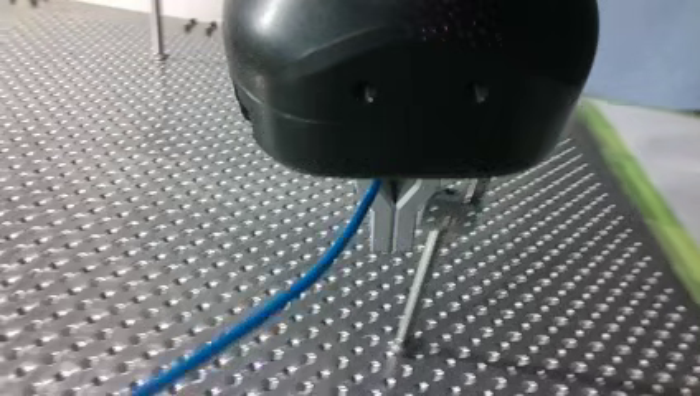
<question>camera to the thin post located at column 416, row 289 distance pls
Use inches. Format: JSON</question>
<answer>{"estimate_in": 11.5}</answer>
<question>From where this photo was taken, how far away is pixel column 80, row 89, in inches? Format: JSON</question>
<answer>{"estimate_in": 20.7}</answer>
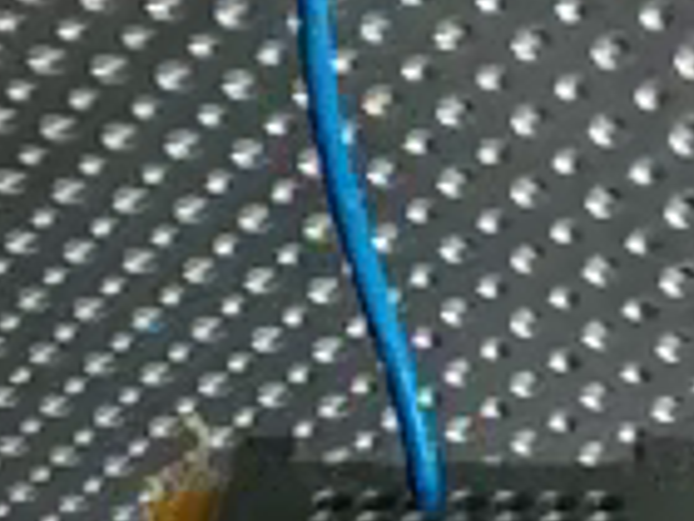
<question>camera to pixel column 681, row 339 distance pls
Use inches. Format: JSON</question>
<answer>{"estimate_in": 15.3}</answer>
<question>From where this photo was taken, how far away is pixel column 299, row 389, in inches? Format: JSON</question>
<answer>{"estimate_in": 17.5}</answer>
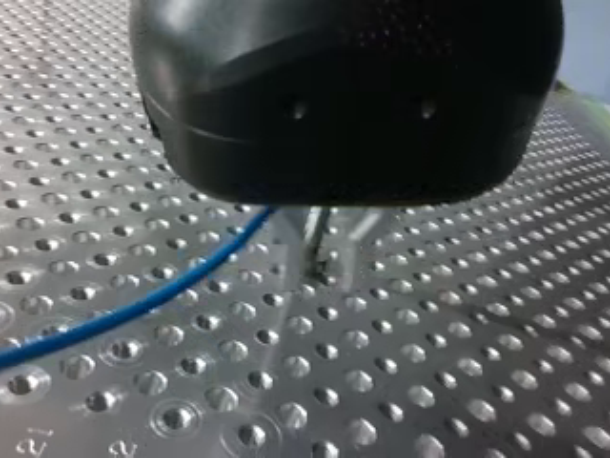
<question>camera to pixel column 182, row 329 distance pls
Use inches. Format: JSON</question>
<answer>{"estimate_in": 6.9}</answer>
<question>From where this photo was taken, how far away is pixel column 591, row 300, in inches? Format: JSON</question>
<answer>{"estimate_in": 10.4}</answer>
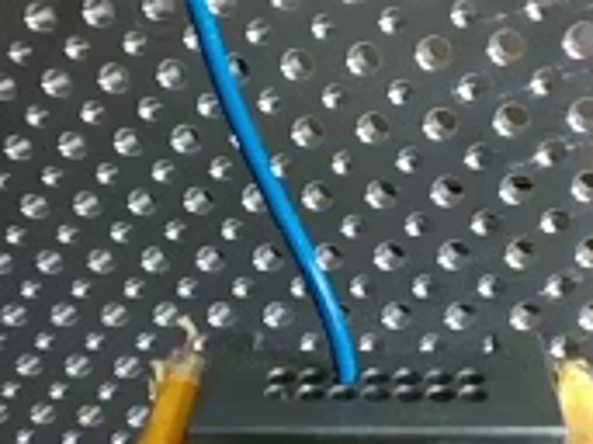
<question>camera to the dark connector located at column 376, row 404 distance pls
Use inches. Format: JSON</question>
<answer>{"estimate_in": 4.5}</answer>
<question>From where this photo was taken, how far away is pixel column 549, row 414, in inches? Format: JSON</question>
<answer>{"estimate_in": 4.4}</answer>
